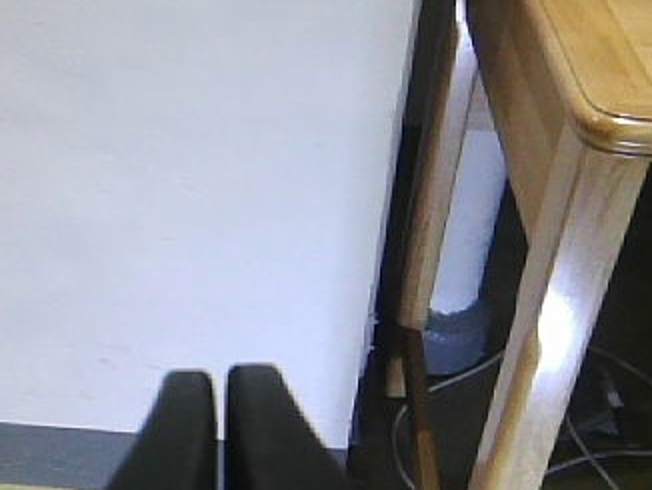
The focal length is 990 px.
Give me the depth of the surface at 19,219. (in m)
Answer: The surface at 19,219 sits about 0.961 m away.
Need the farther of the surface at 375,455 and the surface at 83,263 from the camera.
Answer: The surface at 375,455 lies farther out.
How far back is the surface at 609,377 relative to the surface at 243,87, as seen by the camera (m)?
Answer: 0.581 m behind.
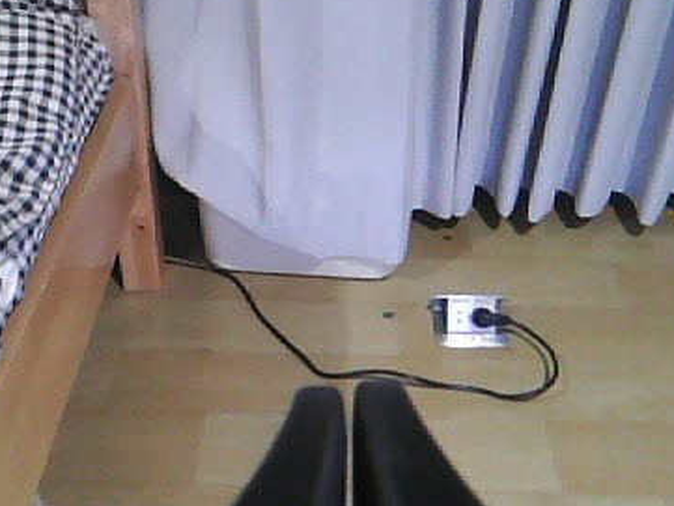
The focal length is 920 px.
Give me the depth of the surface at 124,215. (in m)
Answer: The surface at 124,215 sits about 1.320 m away.
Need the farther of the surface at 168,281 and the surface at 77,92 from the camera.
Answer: The surface at 168,281 lies farther out.
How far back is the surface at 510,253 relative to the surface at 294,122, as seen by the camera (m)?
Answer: 0.304 m behind.
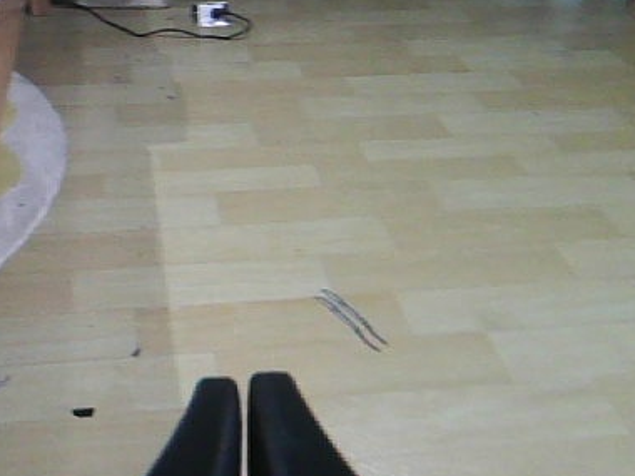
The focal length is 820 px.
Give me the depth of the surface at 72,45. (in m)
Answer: The surface at 72,45 sits about 2.147 m away.
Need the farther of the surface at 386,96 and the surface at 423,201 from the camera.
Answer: The surface at 386,96 lies farther out.
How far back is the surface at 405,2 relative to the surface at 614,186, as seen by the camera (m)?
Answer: 0.833 m behind.
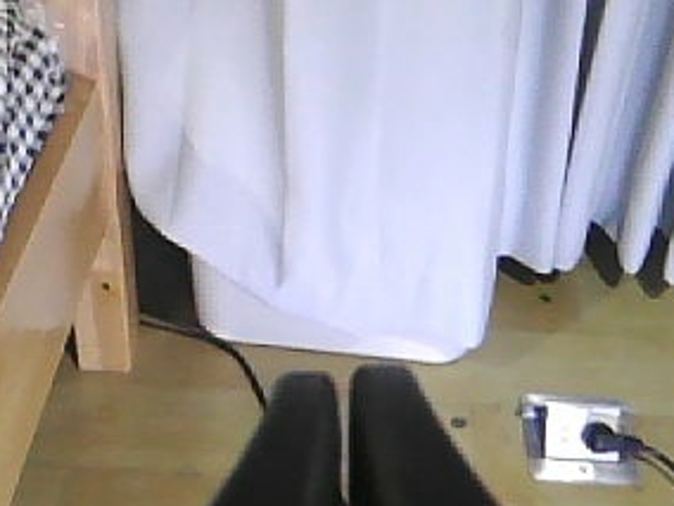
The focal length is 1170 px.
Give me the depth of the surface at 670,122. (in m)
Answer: The surface at 670,122 sits about 1.387 m away.
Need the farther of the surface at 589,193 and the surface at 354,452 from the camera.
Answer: The surface at 589,193 lies farther out.
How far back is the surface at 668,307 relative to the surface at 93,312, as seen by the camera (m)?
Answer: 0.213 m behind.
